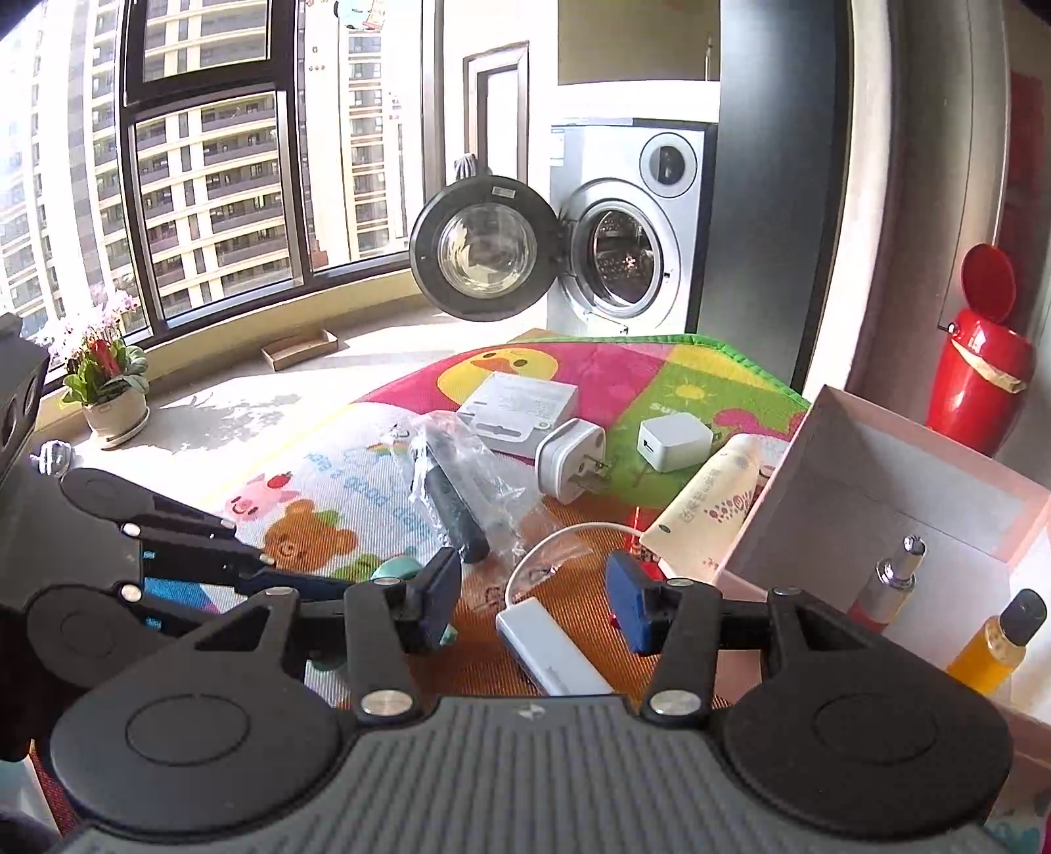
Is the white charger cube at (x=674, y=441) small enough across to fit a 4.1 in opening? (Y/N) Y
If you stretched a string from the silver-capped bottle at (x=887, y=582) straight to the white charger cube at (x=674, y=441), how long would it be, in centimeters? Approximately 17.1 cm
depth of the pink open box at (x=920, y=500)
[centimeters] Approximately 25.1 cm
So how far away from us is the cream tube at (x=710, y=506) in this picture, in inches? Approximately 9.7 in
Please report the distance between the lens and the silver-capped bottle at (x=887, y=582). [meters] Approximately 0.155 m
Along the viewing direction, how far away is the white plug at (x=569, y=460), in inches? Approximately 10.5 in
